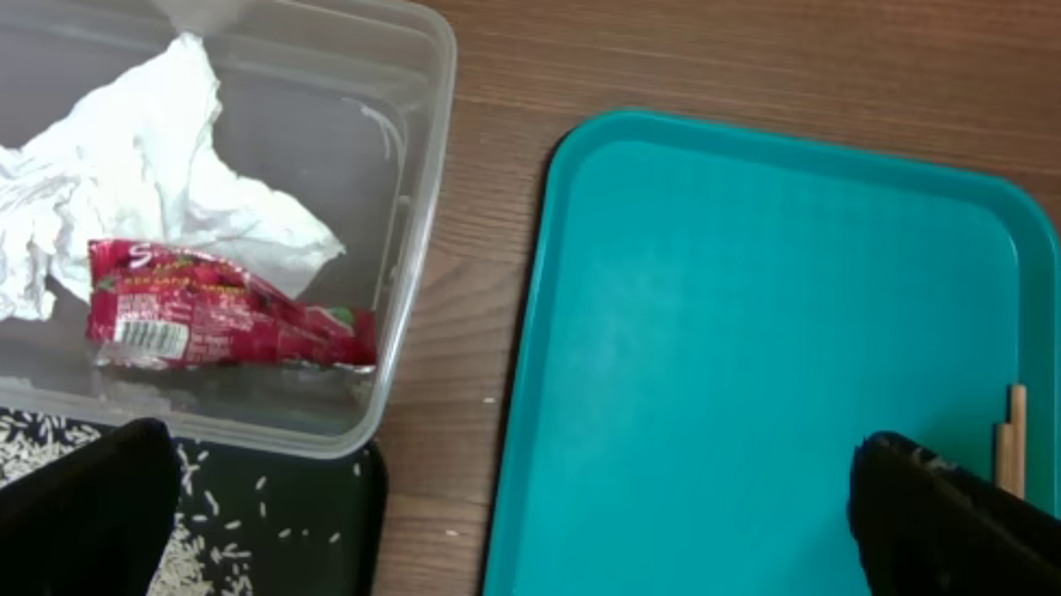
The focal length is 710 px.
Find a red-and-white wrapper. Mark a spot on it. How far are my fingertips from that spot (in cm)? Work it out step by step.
Where the fingertips would meet: pixel (510, 459), depth ≈ 9.5 cm
Red-and-white wrapper: pixel (183, 312), depth ≈ 32.7 cm
Forward = object depth − fingertip depth = 32.7 − 9.5 = 23.2 cm
Right of the fingertips ≈ -15.4 cm
Down from the fingertips ≈ 1.4 cm
Total distance = √(forward² + right² + down²) = √(23.2² + (-15.4)² + 1.4²) = 27.9 cm
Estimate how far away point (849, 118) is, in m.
0.422
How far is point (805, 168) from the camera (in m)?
0.407
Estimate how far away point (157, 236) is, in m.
0.334
